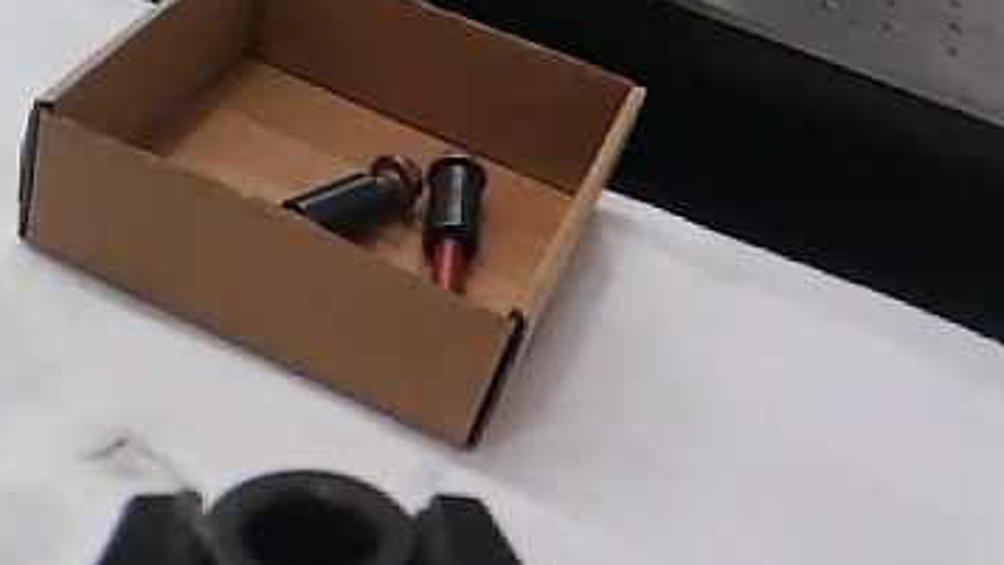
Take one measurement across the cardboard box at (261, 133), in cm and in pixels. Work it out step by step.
True size ~ 15.3 cm
Endpoints: (97, 57), (562, 272)
Apparent size = sqrt((562 - 97)**2 + (272 - 57)**2) = 512 px
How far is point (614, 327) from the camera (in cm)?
44.8
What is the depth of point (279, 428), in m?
0.378
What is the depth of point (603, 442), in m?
0.403
